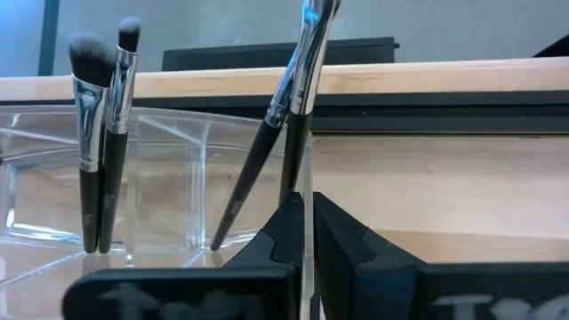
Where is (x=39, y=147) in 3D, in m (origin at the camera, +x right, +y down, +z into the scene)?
(-0.161, -0.007, 0.189)

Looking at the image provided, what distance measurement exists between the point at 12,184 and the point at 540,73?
1.068ft

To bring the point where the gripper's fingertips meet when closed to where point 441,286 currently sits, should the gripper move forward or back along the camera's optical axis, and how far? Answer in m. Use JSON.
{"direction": "back", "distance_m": 0.075}

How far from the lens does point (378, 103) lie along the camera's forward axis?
148 millimetres

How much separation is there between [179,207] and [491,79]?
0.19 meters

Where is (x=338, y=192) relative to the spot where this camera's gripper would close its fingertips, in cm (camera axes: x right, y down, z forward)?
(2.1, 0.1, 5.6)

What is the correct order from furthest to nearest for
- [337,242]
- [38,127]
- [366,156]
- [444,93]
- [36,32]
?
[36,32], [38,127], [366,156], [444,93], [337,242]

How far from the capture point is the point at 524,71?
0.15m

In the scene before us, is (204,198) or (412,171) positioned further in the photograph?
(204,198)

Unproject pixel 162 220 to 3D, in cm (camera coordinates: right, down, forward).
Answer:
(-7.6, 4.0, 18.1)

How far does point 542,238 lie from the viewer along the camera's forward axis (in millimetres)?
147

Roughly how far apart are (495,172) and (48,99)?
28.2 centimetres

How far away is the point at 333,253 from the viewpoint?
0.07 m

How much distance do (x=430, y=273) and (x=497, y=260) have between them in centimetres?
15.2

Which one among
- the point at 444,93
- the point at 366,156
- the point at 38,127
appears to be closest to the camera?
the point at 444,93

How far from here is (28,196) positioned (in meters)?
0.20

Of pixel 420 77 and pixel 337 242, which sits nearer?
pixel 337 242

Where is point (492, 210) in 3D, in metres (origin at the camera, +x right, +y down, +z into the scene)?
(0.111, 0.028, 0.152)

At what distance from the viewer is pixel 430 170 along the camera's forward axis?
0.520ft

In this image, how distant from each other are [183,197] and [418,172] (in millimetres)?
140

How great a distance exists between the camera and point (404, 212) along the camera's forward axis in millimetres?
159

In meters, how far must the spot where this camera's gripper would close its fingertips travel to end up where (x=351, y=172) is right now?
0.06

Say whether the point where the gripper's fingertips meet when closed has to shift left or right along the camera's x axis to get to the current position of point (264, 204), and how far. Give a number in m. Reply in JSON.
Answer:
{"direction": "left", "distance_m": 0.022}

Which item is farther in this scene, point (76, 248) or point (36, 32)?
point (36, 32)

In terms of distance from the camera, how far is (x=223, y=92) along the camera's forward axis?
0.586ft

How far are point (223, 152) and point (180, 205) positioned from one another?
0.04 meters

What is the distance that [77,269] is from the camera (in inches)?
7.33
